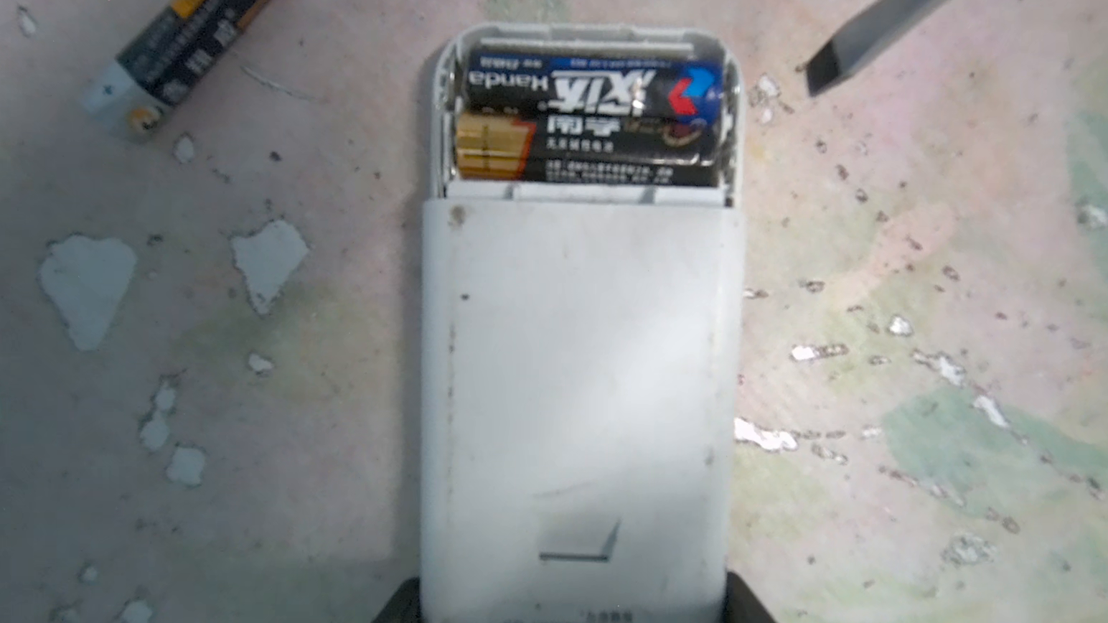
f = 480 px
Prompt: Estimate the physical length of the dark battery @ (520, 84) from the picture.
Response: Roughly 4.4 centimeters.

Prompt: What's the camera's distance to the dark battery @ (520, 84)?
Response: Roughly 8.2 centimeters.

